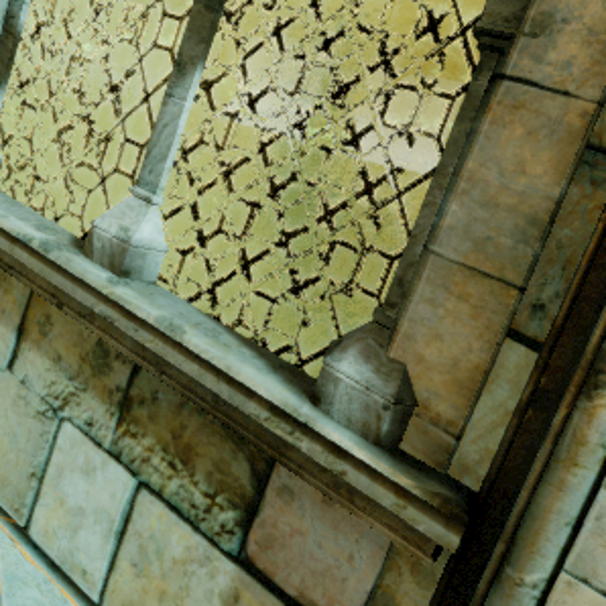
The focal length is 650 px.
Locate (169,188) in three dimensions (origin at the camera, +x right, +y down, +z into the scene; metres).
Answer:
(-0.45, -0.39, 2.12)

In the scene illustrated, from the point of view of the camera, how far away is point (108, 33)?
1355 centimetres

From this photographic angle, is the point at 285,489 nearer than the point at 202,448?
Yes

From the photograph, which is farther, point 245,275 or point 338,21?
point 338,21

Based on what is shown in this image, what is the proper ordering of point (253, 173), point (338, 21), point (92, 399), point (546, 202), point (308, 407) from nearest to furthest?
point (546, 202)
point (308, 407)
point (92, 399)
point (253, 173)
point (338, 21)

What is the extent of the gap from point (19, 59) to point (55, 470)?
1.58m

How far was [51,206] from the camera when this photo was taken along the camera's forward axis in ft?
8.39

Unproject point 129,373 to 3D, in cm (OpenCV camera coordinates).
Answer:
(-57, 21, 211)

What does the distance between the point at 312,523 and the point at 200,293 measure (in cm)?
81

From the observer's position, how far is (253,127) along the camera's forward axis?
16.7 meters

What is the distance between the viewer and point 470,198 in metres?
1.55

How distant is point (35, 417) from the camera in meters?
2.34

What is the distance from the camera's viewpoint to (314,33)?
1525 centimetres

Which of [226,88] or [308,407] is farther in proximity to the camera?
[226,88]

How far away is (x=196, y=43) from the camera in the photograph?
1975 millimetres

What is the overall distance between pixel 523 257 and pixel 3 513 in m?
2.08

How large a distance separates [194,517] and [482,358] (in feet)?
3.29

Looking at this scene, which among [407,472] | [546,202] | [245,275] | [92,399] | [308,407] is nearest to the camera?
[546,202]

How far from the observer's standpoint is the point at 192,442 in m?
2.01

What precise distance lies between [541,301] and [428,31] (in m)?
14.4

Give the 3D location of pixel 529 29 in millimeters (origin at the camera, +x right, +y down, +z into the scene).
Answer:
(513, -628, 1453)

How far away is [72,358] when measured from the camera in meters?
2.23

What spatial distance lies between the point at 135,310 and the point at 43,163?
1.18 m
